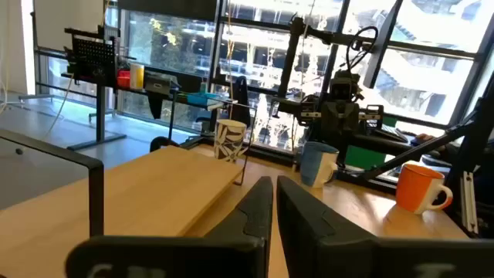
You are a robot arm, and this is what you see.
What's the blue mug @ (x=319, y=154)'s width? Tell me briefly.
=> I'd say 0.087 m.
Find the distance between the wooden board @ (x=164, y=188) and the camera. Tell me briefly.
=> It's 0.419 m away.
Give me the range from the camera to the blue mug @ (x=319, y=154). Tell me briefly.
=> It's about 0.608 m away.
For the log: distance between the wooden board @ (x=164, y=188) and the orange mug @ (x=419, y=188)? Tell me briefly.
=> Best guess: 0.570 m.
